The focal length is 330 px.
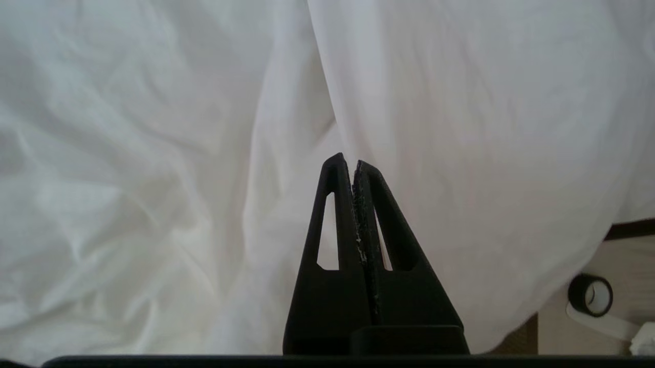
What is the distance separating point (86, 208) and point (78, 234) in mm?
19

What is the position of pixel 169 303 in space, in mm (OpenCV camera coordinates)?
(-118, 88, 241)

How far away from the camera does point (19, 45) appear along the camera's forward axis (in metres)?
0.183

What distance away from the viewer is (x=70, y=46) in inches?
7.43

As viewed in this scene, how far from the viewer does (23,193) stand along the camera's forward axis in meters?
0.201

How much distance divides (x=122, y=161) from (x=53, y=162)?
0.037 meters

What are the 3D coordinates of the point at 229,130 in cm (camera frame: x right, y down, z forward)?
(-6.6, -3.6, 21.9)

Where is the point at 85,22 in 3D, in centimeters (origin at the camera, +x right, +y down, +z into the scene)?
(-14.1, -9.4, 18.9)

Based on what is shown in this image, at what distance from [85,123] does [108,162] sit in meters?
0.026

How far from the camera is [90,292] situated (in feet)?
0.746

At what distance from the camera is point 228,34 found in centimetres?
20.8

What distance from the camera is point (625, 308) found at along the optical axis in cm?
46.3

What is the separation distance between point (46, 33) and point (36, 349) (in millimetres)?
210

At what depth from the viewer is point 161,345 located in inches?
9.50

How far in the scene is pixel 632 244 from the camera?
462 millimetres

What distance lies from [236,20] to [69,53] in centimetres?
9.8

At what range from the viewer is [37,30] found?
0.604 ft

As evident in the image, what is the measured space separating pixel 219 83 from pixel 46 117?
0.101 meters
